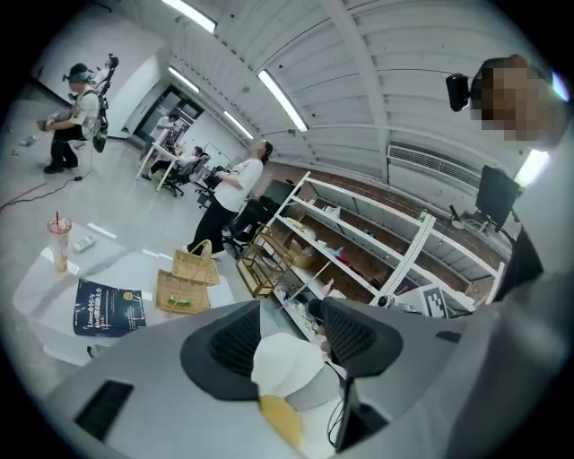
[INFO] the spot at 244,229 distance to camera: 2.30 metres.
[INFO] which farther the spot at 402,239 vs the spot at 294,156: The spot at 294,156.
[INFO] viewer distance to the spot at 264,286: 1.69 metres.
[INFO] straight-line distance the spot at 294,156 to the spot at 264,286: 3.98 metres.
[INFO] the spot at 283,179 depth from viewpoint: 3.84 metres.
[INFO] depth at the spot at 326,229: 2.42 metres.
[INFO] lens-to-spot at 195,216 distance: 2.50 metres.
